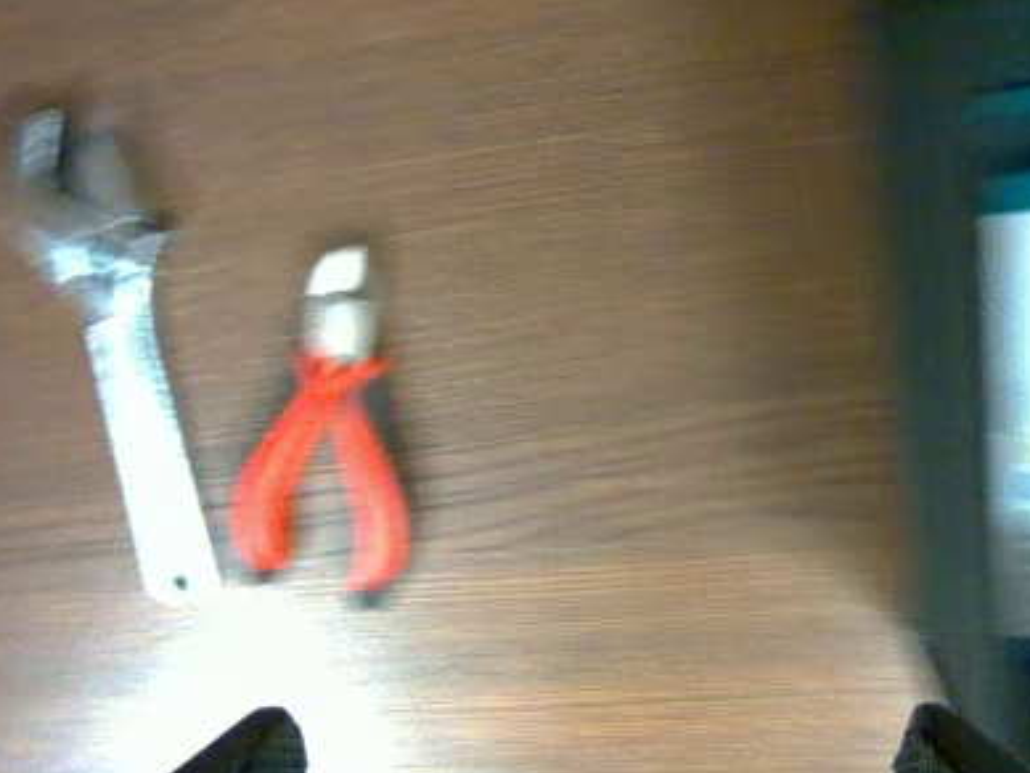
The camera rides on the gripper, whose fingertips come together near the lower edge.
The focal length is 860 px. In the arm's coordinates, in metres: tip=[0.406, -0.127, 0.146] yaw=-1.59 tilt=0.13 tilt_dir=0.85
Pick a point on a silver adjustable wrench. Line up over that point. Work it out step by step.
Silver adjustable wrench: at (96, 239)
Where the gripper would land: (676, 370)
Offset right in the image: about -0.161 m
Offset up in the image: about 0.035 m
Image right, in the arm's axes = (cos(yaw), sin(yaw)) = (cos(-1.59), sin(-1.59)) = (-0.019, -1.000)
Image up, in the arm's axes = (-sin(yaw), cos(yaw)) = (1.000, -0.019)
Move = offset right * image right + offset up * image up = -0.161 * (-0.019, -1.000) + 0.035 * (1.000, -0.019) = (0.038, 0.160) m
New position = tip + move = (0.406, -0.127) + (0.038, 0.160) = (0.444, 0.033) m
Length of the move = sqrt(0.038^2 + 0.160^2) = 0.164 m
Lined up to begin with (within 0.02 m)? 0.164 >= 0.02, so no
